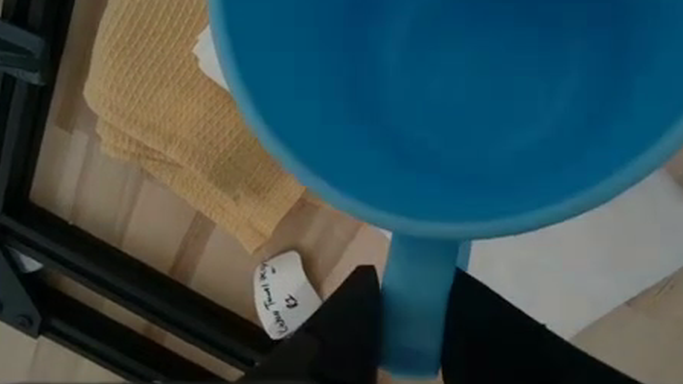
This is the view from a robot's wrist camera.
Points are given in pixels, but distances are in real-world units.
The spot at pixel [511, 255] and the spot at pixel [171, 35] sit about 194 mm from each other.
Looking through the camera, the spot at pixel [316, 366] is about 63 mm away.
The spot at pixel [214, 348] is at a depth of 297 mm.
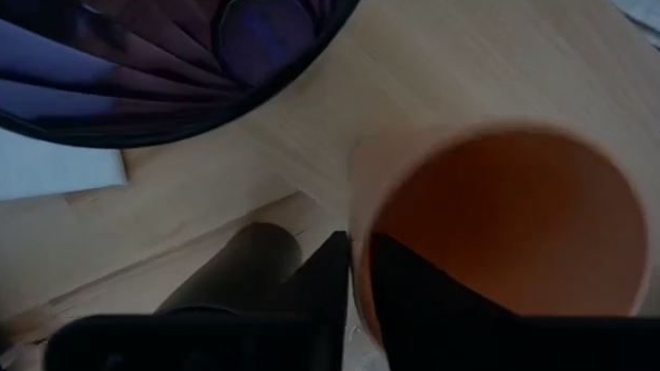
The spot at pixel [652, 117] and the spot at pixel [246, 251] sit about 264 mm from each other.
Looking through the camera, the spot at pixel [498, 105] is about 209 mm away.
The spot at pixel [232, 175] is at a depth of 260 mm.
